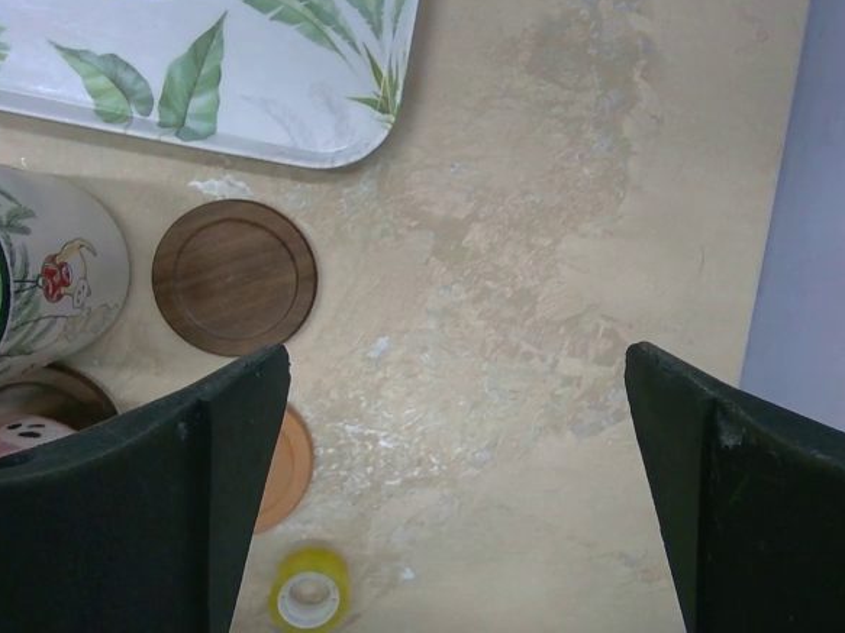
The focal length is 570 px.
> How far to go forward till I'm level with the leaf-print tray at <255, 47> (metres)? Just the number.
0.221
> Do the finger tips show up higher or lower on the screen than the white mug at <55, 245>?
lower
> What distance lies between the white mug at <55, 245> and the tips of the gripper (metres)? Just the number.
0.195
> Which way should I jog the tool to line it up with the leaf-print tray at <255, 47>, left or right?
left
